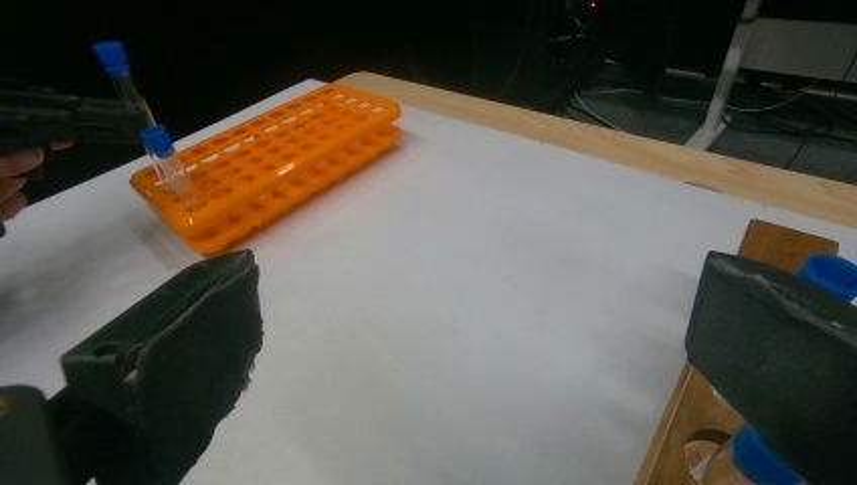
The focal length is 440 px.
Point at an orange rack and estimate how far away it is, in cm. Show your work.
Pixel: (265, 164)
Edges: (164, 219), (395, 103)
Size in the image = √((395 - 164)² + (219 - 103)²) = 258 px
Real size ≈ 24.2 cm
Distance from the camera = focal length × real size / size in the image = 440 × 24.2 / 258 = 41.3 cm
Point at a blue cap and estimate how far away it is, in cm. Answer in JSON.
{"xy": [829, 269], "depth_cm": 14.0}
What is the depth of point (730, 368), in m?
0.076
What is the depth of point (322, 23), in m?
1.382
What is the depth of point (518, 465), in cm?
22.4
